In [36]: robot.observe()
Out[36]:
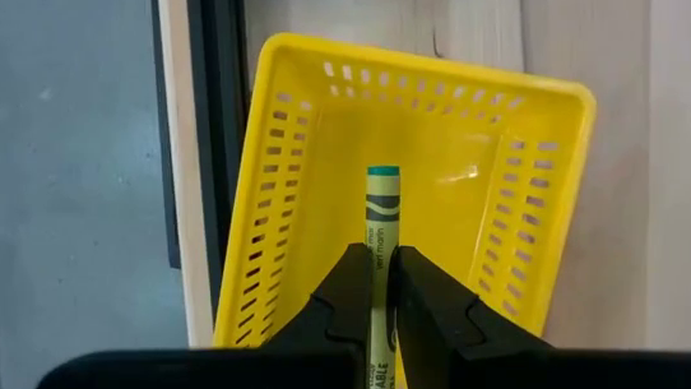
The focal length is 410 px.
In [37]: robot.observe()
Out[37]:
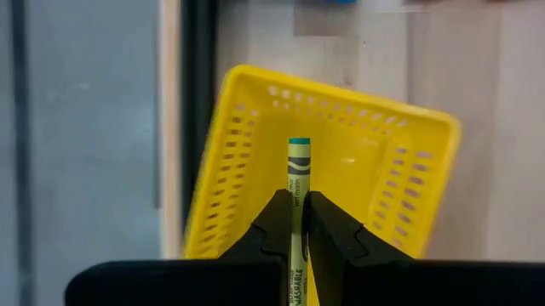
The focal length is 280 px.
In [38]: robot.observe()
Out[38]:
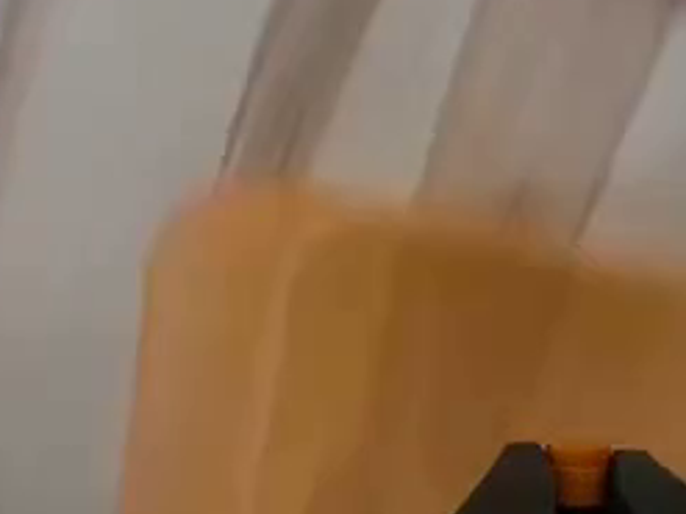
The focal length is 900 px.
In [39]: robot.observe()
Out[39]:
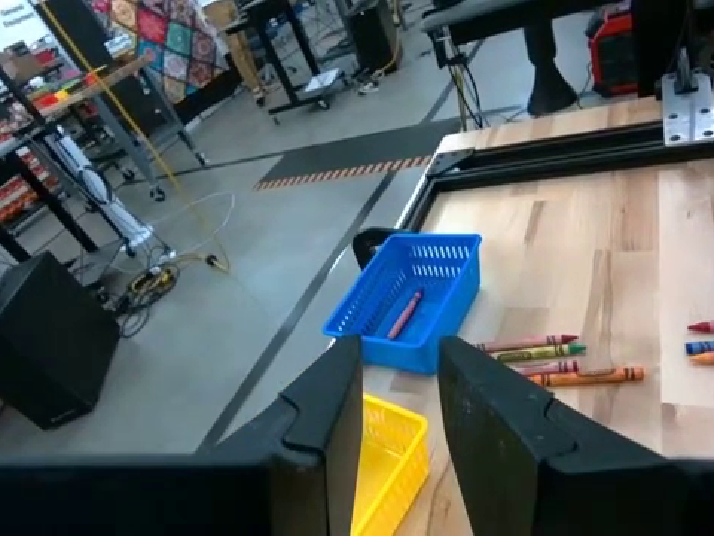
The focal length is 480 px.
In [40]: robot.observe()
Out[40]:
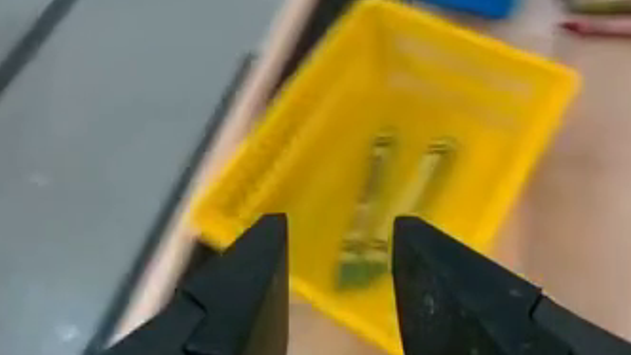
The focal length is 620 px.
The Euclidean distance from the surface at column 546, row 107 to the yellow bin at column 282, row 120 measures 12 centimeters.
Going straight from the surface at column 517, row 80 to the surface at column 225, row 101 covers 111 centimeters.
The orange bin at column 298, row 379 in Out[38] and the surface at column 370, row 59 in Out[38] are 8 centimeters apart.
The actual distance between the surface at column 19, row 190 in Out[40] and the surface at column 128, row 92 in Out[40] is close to 33 centimeters.
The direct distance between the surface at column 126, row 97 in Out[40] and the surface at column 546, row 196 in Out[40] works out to 127 centimeters.
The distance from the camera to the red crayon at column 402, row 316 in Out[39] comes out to 51 centimeters.
